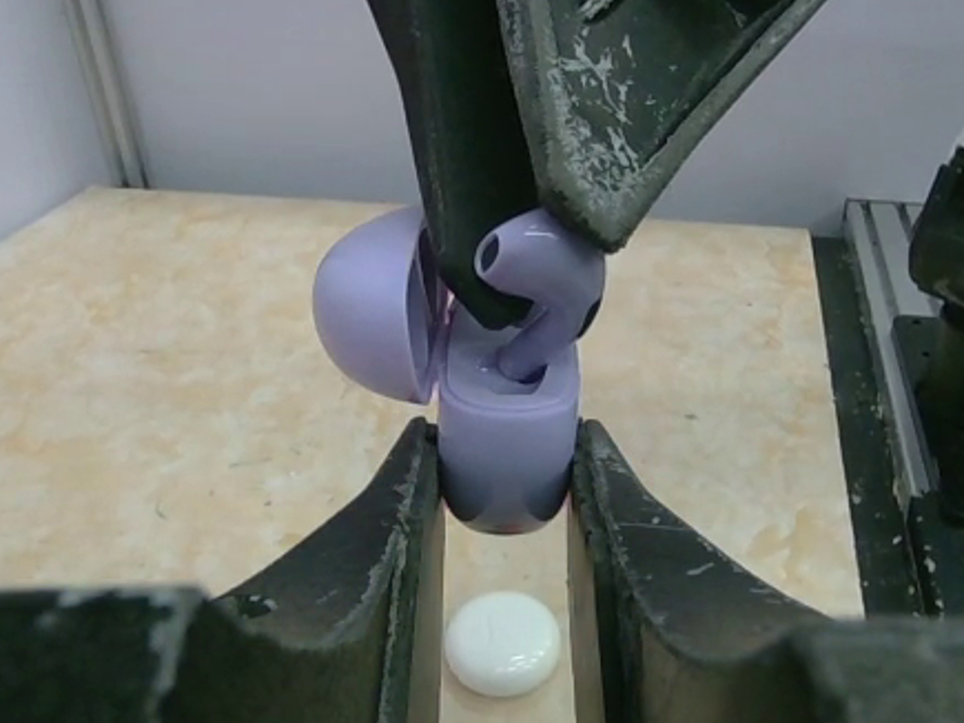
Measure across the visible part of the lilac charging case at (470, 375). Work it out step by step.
Actual size ≈ 4.9 cm
Endpoints: (356, 230), (565, 494)
Apparent size = √((565 − 356)² + (494 − 230)²) = 337 px
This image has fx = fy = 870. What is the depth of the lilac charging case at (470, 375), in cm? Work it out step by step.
Depth = focal length × actual size ÷ apparent size = 870 × 4.9 ÷ 337 = 12.6 cm
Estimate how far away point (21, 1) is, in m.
0.776
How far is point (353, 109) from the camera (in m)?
0.836
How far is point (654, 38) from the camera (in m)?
0.126
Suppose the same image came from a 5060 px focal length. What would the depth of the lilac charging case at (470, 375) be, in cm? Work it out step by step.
Depth = focal length × actual size ÷ apparent size = 5060 × 4.9 ÷ 337 = 73.6 cm
